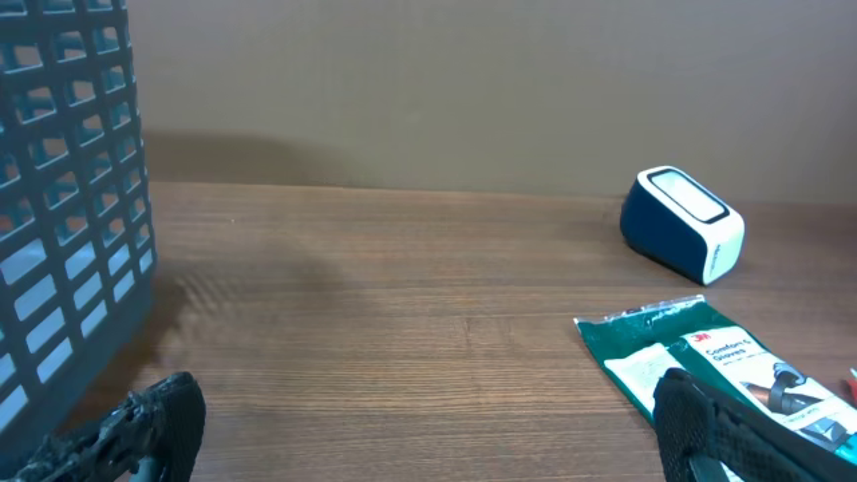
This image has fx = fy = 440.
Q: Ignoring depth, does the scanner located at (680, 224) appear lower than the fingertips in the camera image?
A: no
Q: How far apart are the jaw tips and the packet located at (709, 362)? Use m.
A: 0.325 metres
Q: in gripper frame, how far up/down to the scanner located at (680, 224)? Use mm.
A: down: 109 millimetres
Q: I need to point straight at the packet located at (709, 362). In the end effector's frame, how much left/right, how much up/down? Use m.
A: right: 0.215 metres, down: 0.156 metres
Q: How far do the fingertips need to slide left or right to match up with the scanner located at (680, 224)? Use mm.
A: right: 263 millimetres
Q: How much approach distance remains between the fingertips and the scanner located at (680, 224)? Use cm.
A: 34.4 centimetres
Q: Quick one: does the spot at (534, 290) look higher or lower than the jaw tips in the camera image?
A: higher
